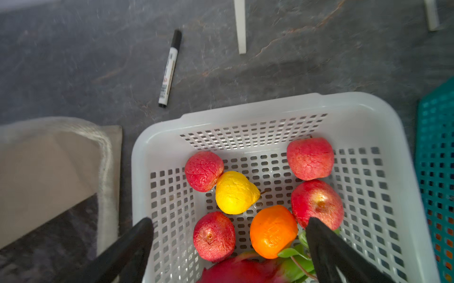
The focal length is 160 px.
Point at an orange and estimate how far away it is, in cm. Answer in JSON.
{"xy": [272, 231], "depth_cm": 18.6}
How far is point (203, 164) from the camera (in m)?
0.212
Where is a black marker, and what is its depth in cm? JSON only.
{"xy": [169, 68], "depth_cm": 28.5}
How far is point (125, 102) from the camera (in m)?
0.307
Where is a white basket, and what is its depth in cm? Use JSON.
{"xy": [258, 108], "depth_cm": 16.0}
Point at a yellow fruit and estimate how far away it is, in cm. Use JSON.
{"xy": [234, 192], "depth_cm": 20.2}
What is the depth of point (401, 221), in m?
0.137
